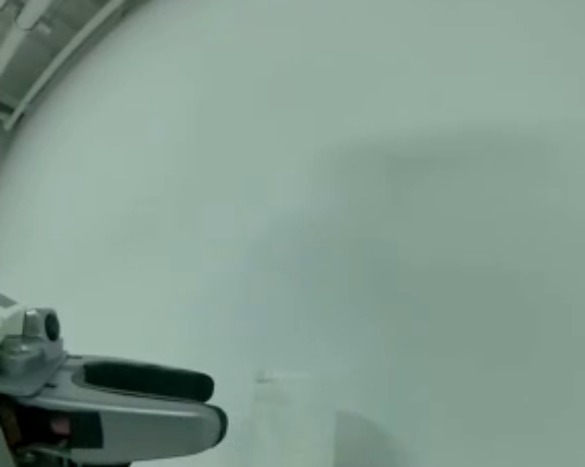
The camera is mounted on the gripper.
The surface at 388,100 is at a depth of 34.9cm.
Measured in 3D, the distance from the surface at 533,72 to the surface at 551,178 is 14.3cm.
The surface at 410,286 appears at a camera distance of 25.7cm.
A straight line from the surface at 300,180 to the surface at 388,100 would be 13.5cm long.
